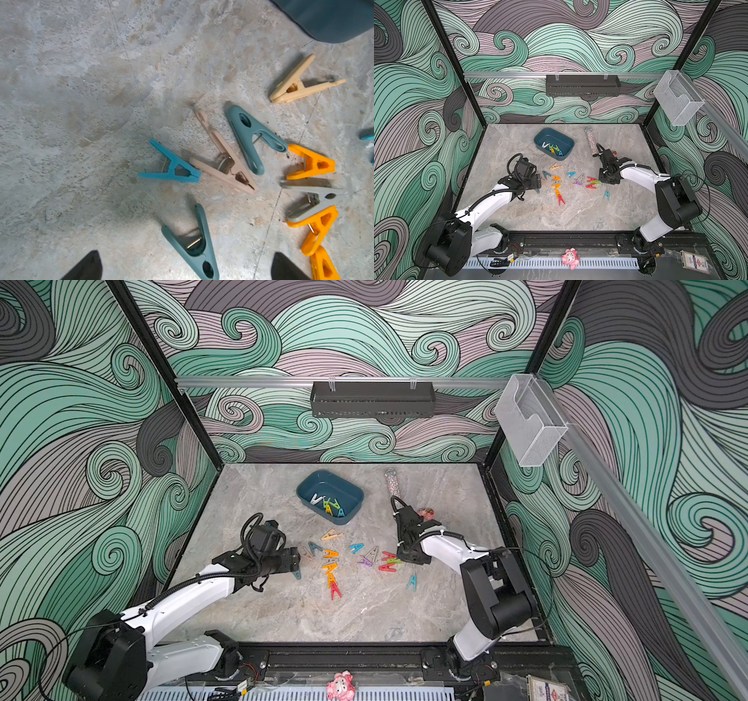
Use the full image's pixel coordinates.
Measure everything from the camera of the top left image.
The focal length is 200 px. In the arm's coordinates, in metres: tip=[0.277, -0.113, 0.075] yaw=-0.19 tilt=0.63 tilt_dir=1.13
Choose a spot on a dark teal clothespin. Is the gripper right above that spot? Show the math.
Dark teal clothespin: at (194, 245)
Where the gripper would land: (171, 222)
Offset right in the picture ≈ 0.019 m
Offset up in the picture ≈ -0.017 m
Picture right, in the arm's axes = (cos(yaw), sin(yaw)) = (cos(-0.19), sin(-0.19)) = (0.982, -0.189)
Picture up, in the arm's axes = (-sin(yaw), cos(yaw)) = (0.189, 0.982)
Move = offset right × picture right + offset up × picture up = 0.019 × (0.982, -0.189) + (-0.017) × (0.189, 0.982) = (0.015, -0.020) m
Target = tip + move = (0.277, -0.113) + (0.015, -0.020) = (0.292, -0.133) m
Length of the move = √(0.015² + (-0.020)²) = 0.025 m
Lined up (within 0.02 m)? 0.025 ≥ 0.02, so no
